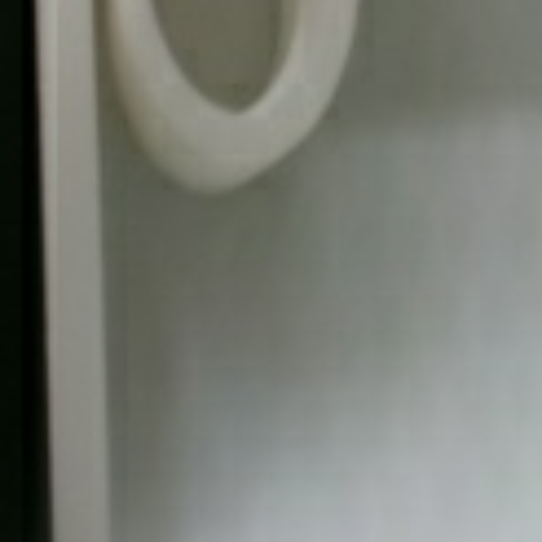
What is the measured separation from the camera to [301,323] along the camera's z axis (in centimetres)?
11.7

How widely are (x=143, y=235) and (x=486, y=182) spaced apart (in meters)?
0.062

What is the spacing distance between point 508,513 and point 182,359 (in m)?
0.061

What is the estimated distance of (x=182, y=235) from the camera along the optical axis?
0.112m

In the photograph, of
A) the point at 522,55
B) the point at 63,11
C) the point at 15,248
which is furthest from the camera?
the point at 522,55

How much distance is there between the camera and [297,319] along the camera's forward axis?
117mm

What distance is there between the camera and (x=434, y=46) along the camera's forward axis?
12.4 centimetres

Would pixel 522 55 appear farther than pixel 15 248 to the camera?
Yes

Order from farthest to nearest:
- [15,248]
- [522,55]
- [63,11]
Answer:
[522,55], [15,248], [63,11]

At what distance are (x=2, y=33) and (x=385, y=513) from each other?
77mm

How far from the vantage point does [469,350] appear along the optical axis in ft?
0.409

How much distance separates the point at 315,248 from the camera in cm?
11.8

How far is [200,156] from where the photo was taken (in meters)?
0.097

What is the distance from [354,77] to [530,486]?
53mm

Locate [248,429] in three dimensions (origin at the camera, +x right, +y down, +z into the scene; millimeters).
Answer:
(-4, 15, 114)

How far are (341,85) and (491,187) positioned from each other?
3.0 cm

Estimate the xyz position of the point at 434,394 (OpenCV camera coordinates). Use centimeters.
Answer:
(2.9, 1.2, 12.3)

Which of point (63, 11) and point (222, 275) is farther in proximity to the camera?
point (222, 275)

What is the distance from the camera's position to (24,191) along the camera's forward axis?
108mm

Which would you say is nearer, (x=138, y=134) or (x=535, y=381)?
(x=138, y=134)

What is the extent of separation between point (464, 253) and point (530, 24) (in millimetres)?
28

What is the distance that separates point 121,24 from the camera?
89 mm

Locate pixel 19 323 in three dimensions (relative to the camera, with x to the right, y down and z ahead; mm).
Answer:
(-39, 5, 108)
